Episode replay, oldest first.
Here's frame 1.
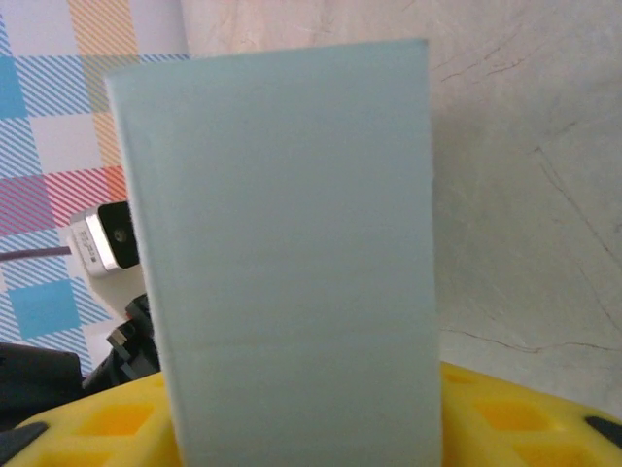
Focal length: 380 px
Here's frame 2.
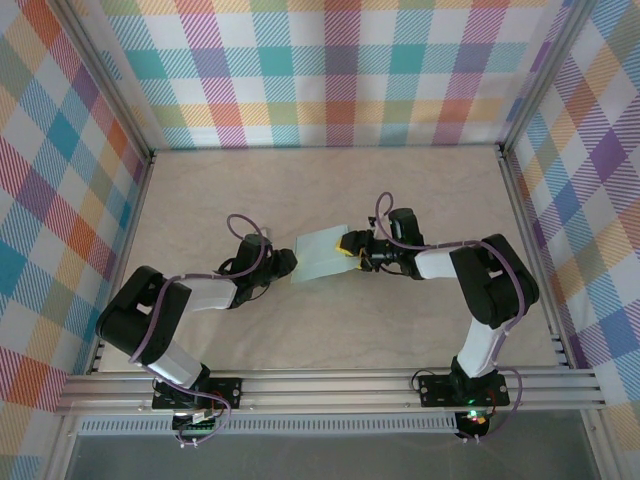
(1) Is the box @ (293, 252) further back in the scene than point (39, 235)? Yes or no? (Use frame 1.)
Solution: No.
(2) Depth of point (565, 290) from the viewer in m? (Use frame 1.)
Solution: Around 0.101 m.
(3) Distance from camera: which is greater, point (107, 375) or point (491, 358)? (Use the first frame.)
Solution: Point (107, 375).
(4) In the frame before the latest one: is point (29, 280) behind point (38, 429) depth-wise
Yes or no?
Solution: Yes.
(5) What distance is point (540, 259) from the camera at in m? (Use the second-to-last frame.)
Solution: Around 0.106 m.
